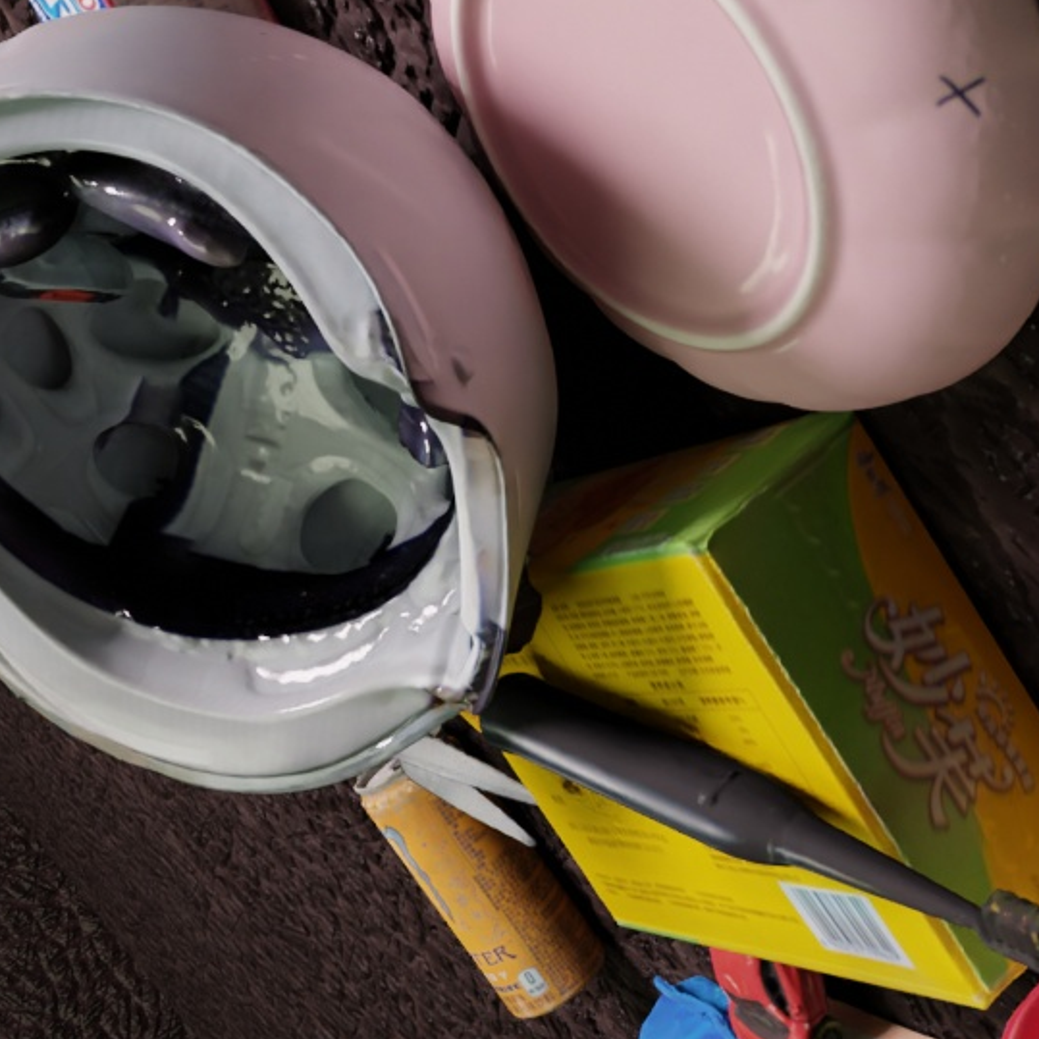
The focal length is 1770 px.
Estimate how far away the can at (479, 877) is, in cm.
88.7
